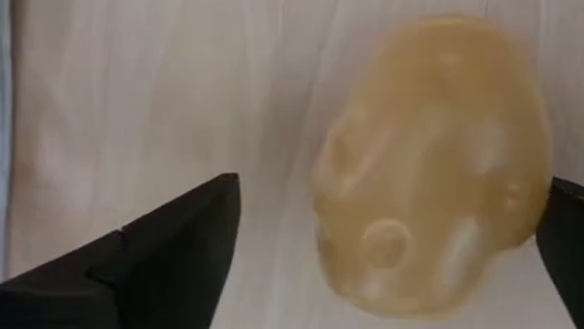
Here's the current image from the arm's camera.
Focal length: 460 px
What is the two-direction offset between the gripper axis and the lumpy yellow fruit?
8 mm right; 16 mm up
